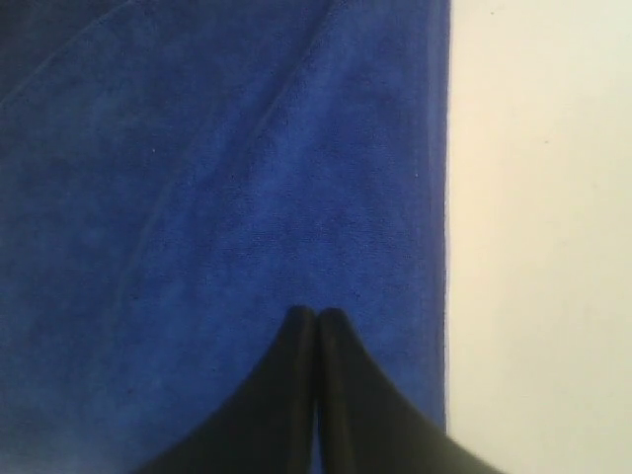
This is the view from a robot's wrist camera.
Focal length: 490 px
How far away does the surface at (557,451) sit from the point where this was shot, in centimetres? Answer: 20.7 cm
How far away does the surface at (62,355) sit from the point where this was shot, in centimetres? Answer: 18.7 cm
How far away does the surface at (262,389) sit from the point where this was shot, in centimetres? Answer: 8.0 cm
How far away does the surface at (248,388) sit from the point where this was shot, in centimetres? Answer: 8.0 cm
